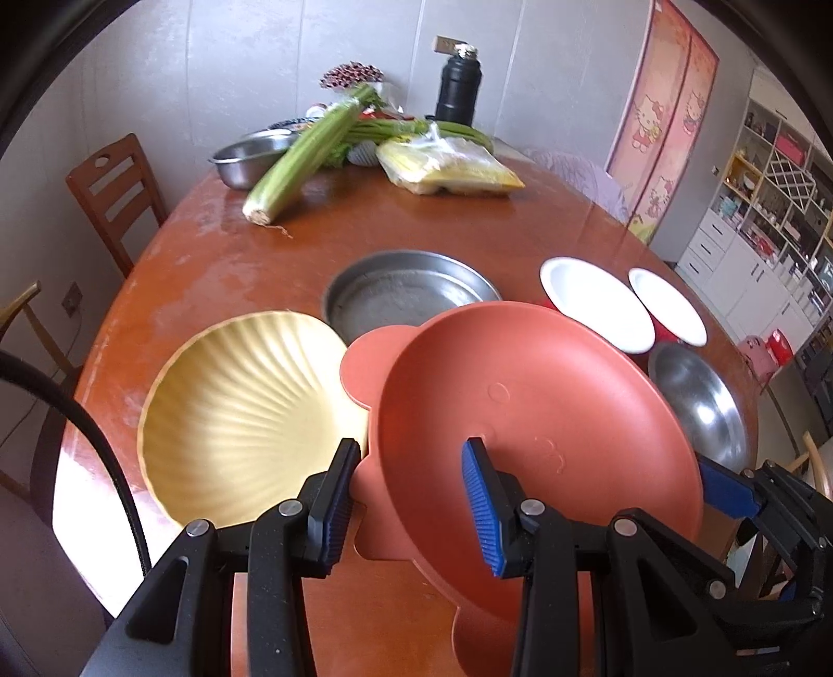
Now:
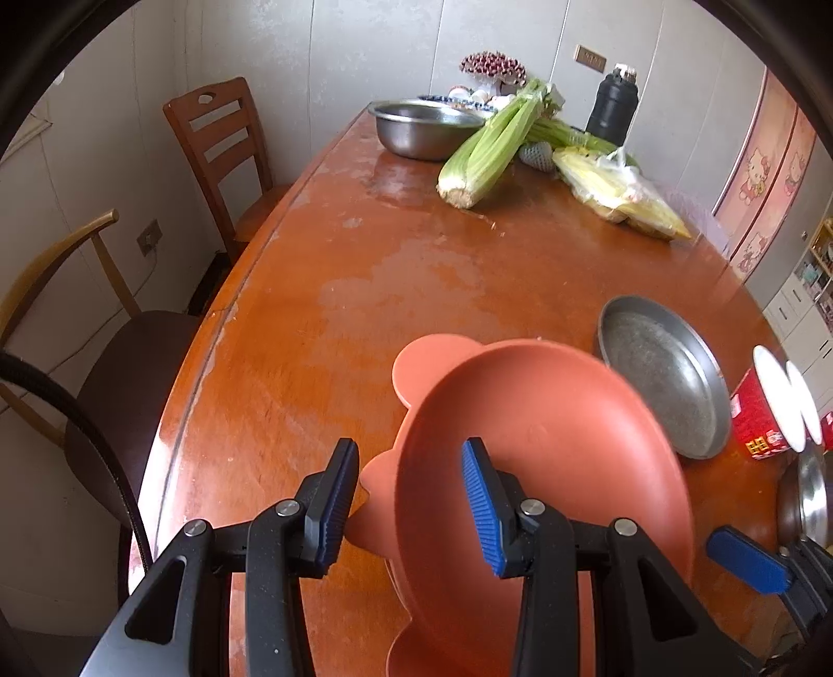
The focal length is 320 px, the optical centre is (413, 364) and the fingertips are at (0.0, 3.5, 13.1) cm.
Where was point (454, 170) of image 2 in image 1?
[253, 195]
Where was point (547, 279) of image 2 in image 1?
[317, 262]
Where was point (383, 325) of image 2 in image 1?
[181, 328]
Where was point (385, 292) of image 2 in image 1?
[187, 305]
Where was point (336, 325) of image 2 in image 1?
[156, 335]
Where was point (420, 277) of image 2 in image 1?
[212, 288]
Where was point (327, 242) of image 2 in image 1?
[162, 280]
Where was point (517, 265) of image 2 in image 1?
[293, 259]
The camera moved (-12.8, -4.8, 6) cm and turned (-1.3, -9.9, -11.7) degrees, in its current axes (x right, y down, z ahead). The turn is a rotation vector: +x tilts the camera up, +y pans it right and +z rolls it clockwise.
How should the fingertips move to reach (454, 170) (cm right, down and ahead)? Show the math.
Match in image 1: (253, 195)
Lens distortion: too large to triangulate
Depth ≈ 26.3 cm
Right of the camera ≈ 3.9 cm
Down from the camera ≈ -18.5 cm
From the fingertips = (right, down, depth) - fingertips = (3.9, -18.5, 26.3) - (0.0, 3.5, 13.1) = (3.9, -22.0, 13.2) cm
If I closed now, would that point be between the fingertips? no
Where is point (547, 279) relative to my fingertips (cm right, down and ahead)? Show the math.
Match in image 1: (317, 262)
Lens distortion: too large to triangulate
Depth ≈ 23.4 cm
Right of the camera ≈ 10.8 cm
Down from the camera ≈ -6.8 cm
From the fingertips = (right, down, depth) - fingertips = (10.8, -6.8, 23.4) - (0.0, 3.5, 13.1) = (10.8, -10.3, 10.3) cm
If I closed now, would that point be between the fingertips? no
